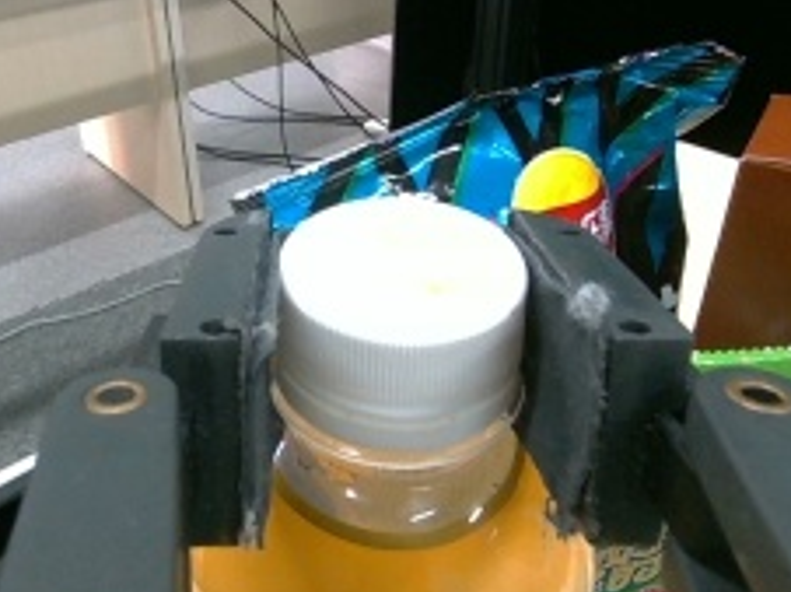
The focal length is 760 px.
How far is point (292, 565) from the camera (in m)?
0.083
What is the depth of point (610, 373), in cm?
7.2
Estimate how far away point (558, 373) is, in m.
0.080
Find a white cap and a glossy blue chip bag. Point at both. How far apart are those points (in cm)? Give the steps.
White cap: at (386, 313), depth ≈ 7.5 cm
Glossy blue chip bag: at (614, 113), depth ≈ 25.1 cm
Difference in the image plane ≈ 9.9 cm
Depth difference = 25.1 − 7.5 = 17.6 cm
Straight-line distance = √(difference in the image plane² + depth difference²) = √(9.9² + 17.6²) = 20.2 cm
